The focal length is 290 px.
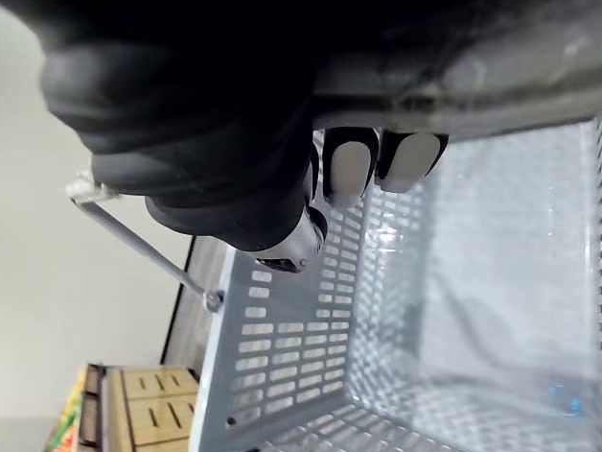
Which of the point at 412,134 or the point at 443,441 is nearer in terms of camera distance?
the point at 412,134

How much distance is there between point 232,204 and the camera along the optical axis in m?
0.07

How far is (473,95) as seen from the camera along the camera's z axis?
6.3 centimetres

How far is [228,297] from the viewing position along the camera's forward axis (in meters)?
0.21

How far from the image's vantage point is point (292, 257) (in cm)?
10.0

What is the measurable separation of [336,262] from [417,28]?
26.0 centimetres

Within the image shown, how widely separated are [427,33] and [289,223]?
5.0 centimetres

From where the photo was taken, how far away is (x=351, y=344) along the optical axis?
1.059ft

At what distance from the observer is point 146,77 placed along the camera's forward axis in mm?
43

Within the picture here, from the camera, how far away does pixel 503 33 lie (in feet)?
0.18

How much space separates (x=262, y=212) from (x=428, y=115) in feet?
0.15

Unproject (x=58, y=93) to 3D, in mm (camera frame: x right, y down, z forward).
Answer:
(-38, -21, 45)

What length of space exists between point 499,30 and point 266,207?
56mm

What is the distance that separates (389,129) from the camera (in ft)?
0.25

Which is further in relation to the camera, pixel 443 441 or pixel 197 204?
pixel 443 441

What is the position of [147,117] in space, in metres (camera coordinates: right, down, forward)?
(-0.025, -0.018, 0.047)

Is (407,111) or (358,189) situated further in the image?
(358,189)

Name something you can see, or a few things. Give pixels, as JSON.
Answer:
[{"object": "mesh wall", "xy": [283, 366]}]
